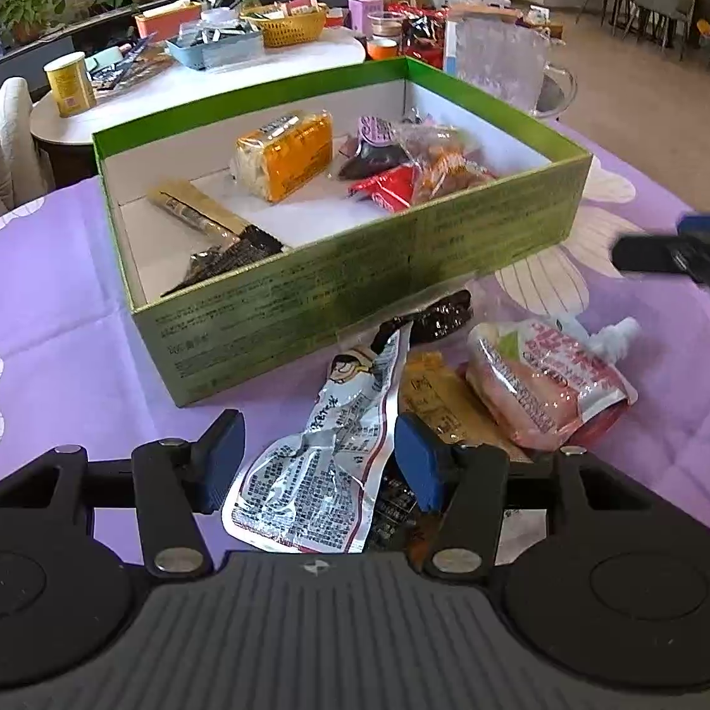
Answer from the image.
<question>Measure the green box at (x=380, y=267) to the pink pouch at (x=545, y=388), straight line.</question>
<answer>The green box and the pink pouch are 9.4 cm apart.</answer>
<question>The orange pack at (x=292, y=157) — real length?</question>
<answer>A ruler laid along the orange pack at (x=292, y=157) would read about 7.9 cm.</answer>
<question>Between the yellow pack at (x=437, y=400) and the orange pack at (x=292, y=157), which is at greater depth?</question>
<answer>Seen from the camera, of the yellow pack at (x=437, y=400) and the orange pack at (x=292, y=157) the further one is the orange pack.</answer>
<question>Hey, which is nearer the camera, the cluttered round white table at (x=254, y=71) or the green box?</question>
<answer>Depth-wise, of the cluttered round white table and the green box, the nearer is the green box.</answer>
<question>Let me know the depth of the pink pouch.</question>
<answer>Looking through the camera, the pink pouch is about 18.6 cm away.</answer>
